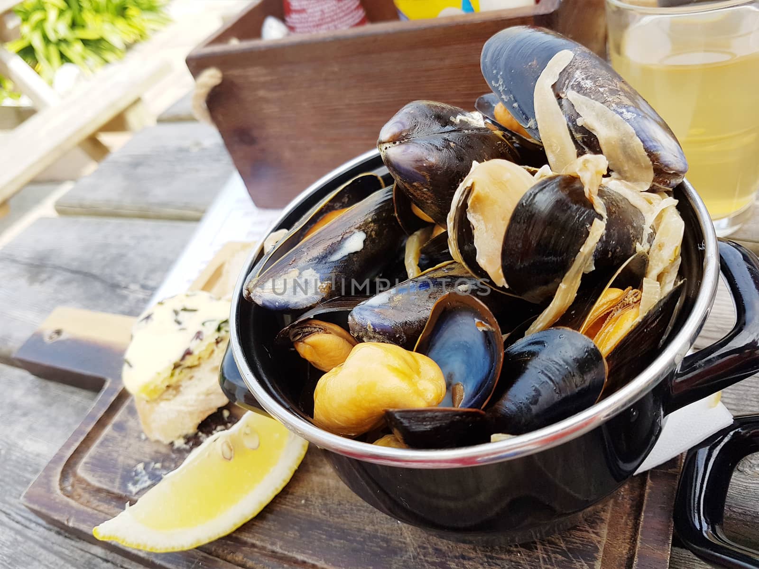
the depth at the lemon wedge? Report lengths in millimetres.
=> 217 mm.
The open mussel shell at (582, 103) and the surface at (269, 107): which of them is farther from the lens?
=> That would be the surface at (269, 107).
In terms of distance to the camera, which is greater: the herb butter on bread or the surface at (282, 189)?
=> The surface at (282, 189) is farther.
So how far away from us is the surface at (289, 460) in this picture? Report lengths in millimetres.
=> Its depth is about 222 mm.
